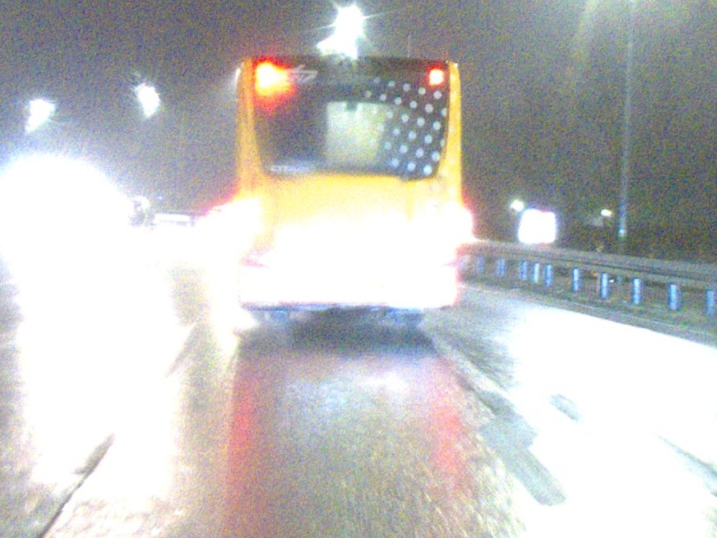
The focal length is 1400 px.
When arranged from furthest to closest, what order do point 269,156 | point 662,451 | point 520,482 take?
1. point 269,156
2. point 662,451
3. point 520,482

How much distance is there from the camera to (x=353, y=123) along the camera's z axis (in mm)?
14905

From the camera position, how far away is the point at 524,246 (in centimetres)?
2542

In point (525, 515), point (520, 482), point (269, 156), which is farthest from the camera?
point (269, 156)

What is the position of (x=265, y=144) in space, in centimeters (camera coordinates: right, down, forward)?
(-98, -126, 1488)

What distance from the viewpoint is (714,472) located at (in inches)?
318

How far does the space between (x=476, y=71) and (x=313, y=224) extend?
7.71ft

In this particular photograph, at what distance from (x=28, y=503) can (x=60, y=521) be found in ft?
1.12

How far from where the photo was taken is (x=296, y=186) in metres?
14.9

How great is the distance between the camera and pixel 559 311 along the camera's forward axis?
69.4 feet

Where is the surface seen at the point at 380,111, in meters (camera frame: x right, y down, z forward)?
(0.23, -1.61, 14.95)

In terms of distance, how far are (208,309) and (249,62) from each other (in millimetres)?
2531

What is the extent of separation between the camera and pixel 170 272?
3050cm

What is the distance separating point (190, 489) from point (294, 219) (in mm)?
7626

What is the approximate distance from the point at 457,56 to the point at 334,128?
153 cm

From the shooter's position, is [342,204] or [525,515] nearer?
[525,515]

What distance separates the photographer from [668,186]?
41341 mm

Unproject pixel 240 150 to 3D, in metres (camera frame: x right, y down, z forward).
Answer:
(-1.26, -1.20, 14.92)

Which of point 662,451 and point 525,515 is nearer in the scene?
point 525,515

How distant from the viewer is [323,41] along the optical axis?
14.8m

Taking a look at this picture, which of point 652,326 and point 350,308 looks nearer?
point 350,308

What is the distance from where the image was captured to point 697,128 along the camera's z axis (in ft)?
171

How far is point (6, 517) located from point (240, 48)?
8.69 m
